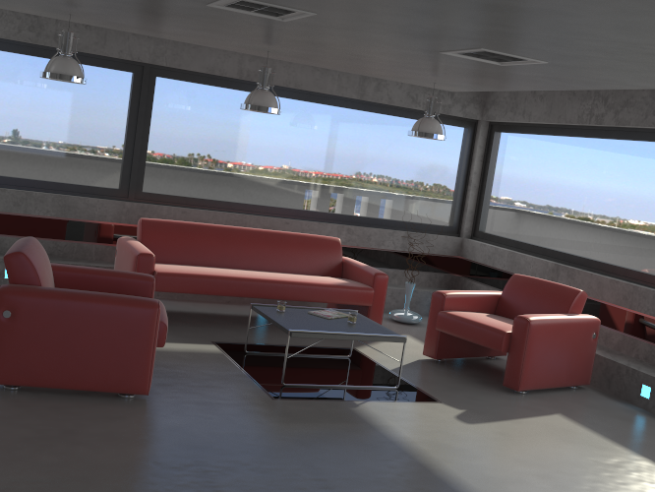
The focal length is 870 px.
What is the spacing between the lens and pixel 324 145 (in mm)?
10314

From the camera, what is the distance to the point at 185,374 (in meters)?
6.55

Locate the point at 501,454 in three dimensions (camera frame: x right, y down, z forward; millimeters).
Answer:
(1142, 1369, 5770)

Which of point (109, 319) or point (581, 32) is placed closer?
point (581, 32)

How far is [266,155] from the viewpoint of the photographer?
10047 mm

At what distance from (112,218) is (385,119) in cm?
348

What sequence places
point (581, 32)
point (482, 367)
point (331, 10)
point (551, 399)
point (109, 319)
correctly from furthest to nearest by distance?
point (482, 367), point (551, 399), point (109, 319), point (331, 10), point (581, 32)

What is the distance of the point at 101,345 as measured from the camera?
5640mm

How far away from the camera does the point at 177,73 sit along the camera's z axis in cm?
945

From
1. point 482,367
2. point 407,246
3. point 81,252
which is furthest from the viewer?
point 407,246

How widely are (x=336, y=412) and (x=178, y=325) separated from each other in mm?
2539

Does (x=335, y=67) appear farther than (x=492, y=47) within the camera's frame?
Yes

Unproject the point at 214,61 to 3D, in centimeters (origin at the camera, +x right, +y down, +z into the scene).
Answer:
(-123, -201, 949)

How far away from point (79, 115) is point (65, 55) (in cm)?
187

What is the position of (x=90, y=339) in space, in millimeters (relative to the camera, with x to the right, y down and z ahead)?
(-1529, 607, 5619)

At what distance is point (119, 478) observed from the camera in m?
4.46

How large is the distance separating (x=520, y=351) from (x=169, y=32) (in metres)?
4.12

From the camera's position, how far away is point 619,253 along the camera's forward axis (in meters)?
8.81

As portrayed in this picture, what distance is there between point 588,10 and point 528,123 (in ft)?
20.2

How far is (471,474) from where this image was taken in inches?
208

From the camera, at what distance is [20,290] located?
551 cm

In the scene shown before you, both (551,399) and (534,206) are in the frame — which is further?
(534,206)

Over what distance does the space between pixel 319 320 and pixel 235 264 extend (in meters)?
2.05
